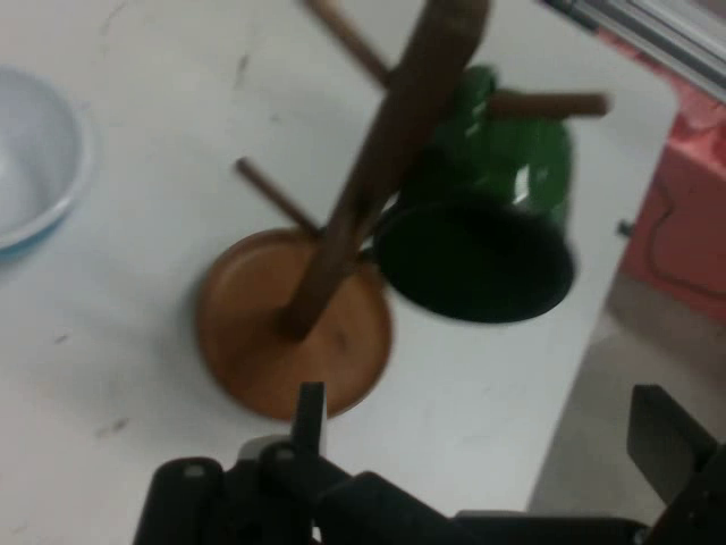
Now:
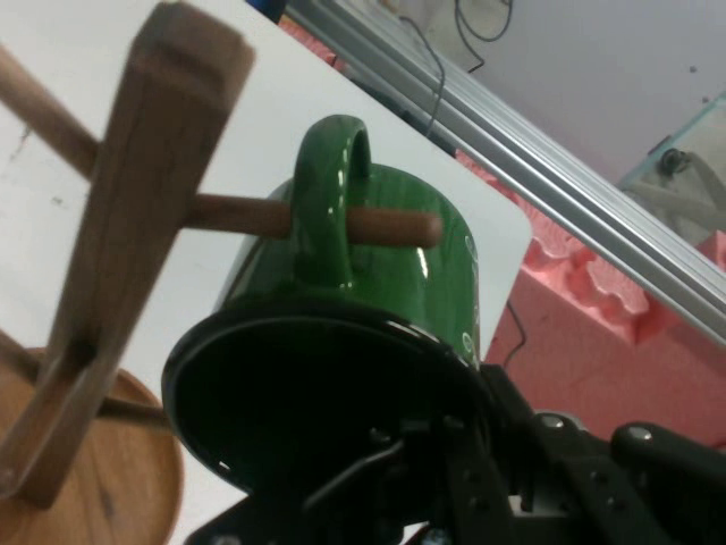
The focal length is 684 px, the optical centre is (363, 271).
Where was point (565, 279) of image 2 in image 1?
[713, 149]
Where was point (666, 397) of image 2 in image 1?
out of view
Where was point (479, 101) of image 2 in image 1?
out of view
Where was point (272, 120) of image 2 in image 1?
hidden
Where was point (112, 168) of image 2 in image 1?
[405, 81]
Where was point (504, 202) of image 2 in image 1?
[649, 76]
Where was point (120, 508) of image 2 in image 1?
[354, 341]
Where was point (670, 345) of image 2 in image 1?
out of view
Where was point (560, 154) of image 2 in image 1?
[705, 22]
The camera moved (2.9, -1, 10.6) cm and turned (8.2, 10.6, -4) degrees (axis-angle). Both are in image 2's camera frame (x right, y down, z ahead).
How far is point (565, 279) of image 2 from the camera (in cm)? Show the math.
In image 1: (713, 149)
Lens distortion: small
Without the rotation = (713, 149) rotated by (-8.2, -10.6, 4) degrees = (566, 272)
Shift in y = 272 - 279 = -7 px, too small to triangulate
Estimated depth: about 108.8 cm
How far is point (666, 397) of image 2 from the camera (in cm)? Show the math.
In image 1: out of view, so can't triangulate
Estimated depth: about 114.8 cm
